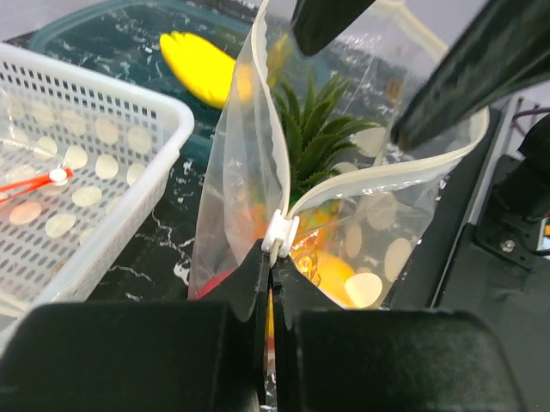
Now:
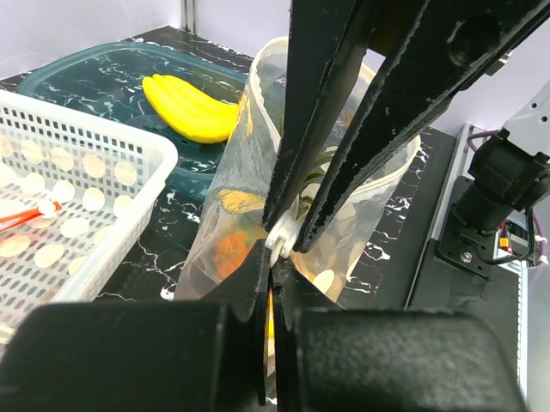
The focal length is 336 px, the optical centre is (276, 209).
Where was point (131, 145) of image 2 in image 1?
[144, 109]
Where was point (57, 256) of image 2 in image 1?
[68, 225]
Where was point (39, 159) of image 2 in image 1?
[51, 122]
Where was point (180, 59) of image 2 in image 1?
[201, 16]
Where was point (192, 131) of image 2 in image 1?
[211, 96]
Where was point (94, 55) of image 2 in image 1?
[110, 9]
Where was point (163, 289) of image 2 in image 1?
[177, 265]
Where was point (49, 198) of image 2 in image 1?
[60, 164]
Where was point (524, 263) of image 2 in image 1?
out of view
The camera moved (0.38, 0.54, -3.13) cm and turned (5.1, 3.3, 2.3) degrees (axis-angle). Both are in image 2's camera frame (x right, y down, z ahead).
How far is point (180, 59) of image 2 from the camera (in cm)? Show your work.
Same point in image 1: (201, 16)
Lens distortion: small
Without the rotation = (201, 16) rotated by (-5.1, -3.3, -2.3) degrees = (177, 55)
Parallax in y = 55 - 59 = -4 px, too small to triangulate
Estimated depth: about 71.4 cm
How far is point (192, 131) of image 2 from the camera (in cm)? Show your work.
Same point in image 1: (211, 96)
Lens distortion: small
Without the rotation = (211, 96) rotated by (-5.1, -3.3, -2.3) degrees = (189, 130)
Parallax in x = 189 - 192 = -3 px, too small to triangulate
Estimated depth: about 48.5 cm
